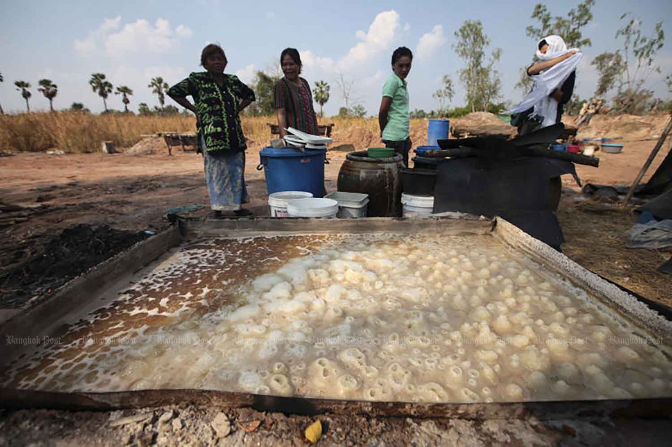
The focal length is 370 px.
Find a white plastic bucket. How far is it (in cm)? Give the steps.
Pixel: (312, 208)
Edge pixels: (287, 208), (337, 207)
Apparent size = √((337 - 287)² + (208 - 207)²) = 50 px
Physical size ≈ 35.3 cm
Distance = focal length × physical size / apparent size = 370 × 35.3 / 50 = 261.2 cm
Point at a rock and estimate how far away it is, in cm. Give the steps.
Pixel: (131, 419)
Edge pixels: (109, 425), (153, 413)
Apparent size = √((153 - 109)² + (425 - 413)²) = 46 px
Physical size ≈ 14.2 cm
Distance = focal length × physical size / apparent size = 370 × 14.2 / 46 = 114.2 cm
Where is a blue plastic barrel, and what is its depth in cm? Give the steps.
Pixel: (294, 170)
Edge pixels: (259, 163), (324, 176)
Apparent size = √((324 - 259)² + (176 - 163)²) = 66 px
Physical size ≈ 57.2 cm
Distance = focal length × physical size / apparent size = 370 × 57.2 / 66 = 320.7 cm
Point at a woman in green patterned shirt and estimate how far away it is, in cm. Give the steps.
Pixel: (219, 128)
Edge pixels: (207, 45), (236, 214)
Apparent size = √((236 - 207)² + (214 - 45)²) = 171 px
Physical size ≈ 153.9 cm
Distance = focal length × physical size / apparent size = 370 × 153.9 / 171 = 333.0 cm
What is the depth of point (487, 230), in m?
2.246
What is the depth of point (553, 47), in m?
3.337
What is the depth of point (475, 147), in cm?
280.6
